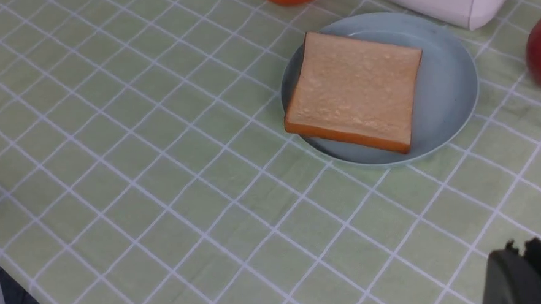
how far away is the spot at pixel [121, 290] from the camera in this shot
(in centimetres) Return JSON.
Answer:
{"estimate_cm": 48.4}
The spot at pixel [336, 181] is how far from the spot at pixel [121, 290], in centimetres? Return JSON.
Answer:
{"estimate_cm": 20.8}
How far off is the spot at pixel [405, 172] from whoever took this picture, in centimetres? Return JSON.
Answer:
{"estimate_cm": 49.5}
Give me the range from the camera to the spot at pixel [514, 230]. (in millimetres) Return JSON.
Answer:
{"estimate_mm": 444}
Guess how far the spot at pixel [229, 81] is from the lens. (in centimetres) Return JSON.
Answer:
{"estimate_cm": 59.4}
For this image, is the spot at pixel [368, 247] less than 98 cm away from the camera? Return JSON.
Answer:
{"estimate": true}
